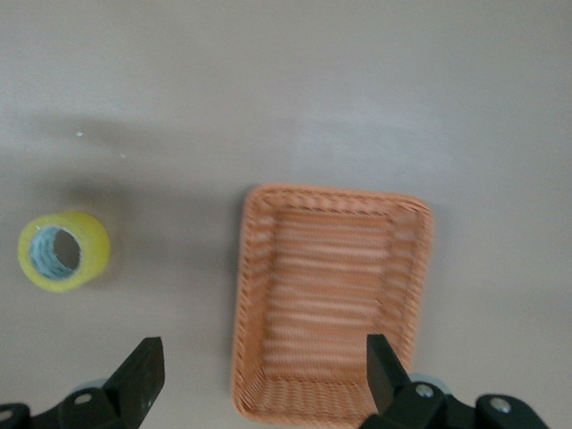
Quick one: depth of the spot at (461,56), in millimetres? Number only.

471

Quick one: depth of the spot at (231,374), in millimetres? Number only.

536

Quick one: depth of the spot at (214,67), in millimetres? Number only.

482

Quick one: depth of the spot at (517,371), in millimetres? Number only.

530

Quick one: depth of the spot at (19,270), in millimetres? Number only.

532

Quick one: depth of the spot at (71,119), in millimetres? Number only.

497

